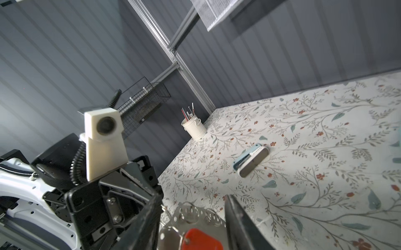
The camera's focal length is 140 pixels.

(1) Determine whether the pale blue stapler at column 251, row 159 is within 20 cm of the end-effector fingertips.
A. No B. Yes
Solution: A. No
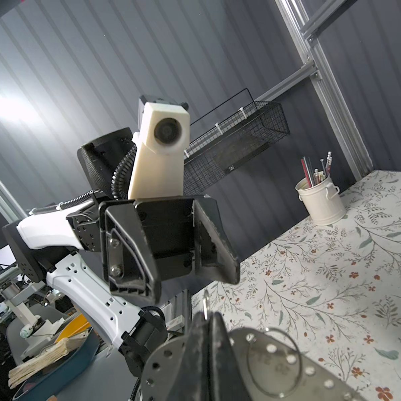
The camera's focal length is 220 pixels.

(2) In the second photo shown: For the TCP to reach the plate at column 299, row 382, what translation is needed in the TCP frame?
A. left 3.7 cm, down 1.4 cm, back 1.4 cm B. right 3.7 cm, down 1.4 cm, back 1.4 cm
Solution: B. right 3.7 cm, down 1.4 cm, back 1.4 cm
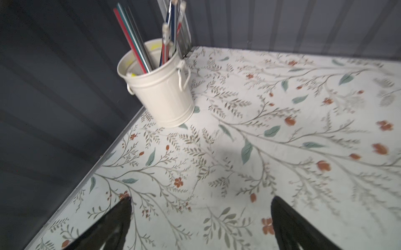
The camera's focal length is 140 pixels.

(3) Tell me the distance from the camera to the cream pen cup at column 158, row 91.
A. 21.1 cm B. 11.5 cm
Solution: A. 21.1 cm
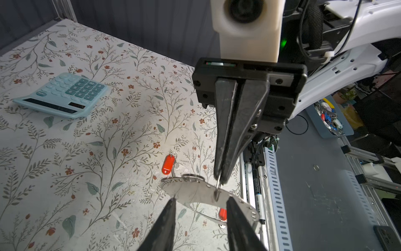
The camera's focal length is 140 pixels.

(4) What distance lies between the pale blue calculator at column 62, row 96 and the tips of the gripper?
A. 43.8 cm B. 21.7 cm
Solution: A. 43.8 cm
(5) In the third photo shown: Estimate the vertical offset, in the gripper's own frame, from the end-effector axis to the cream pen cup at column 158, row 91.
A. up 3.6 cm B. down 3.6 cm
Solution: A. up 3.6 cm
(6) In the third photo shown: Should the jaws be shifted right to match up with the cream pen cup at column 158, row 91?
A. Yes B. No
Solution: B. No
